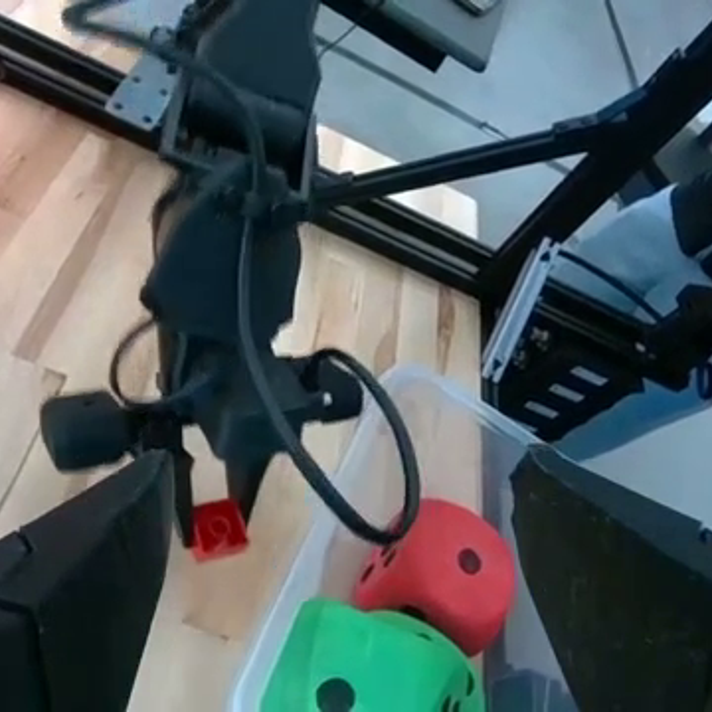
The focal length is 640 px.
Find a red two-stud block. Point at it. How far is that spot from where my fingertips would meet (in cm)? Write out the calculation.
Where the fingertips would meet: at (342, 474), depth: about 11.0 cm
Red two-stud block: at (222, 540), depth: about 39.8 cm
Ahead = object depth - fingertip depth = 39.8 - 11.0 = 28.8 cm
Right of the fingertips: about -4.7 cm
Down from the fingertips: about 9.2 cm
Total distance = sqrt(ahead^2 + right^2 + down^2) = sqrt(28.8^2 + (-4.7)^2 + 9.2^2) = 30.6 cm
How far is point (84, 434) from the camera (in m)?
0.323
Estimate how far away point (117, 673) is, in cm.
8.0
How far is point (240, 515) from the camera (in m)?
0.399
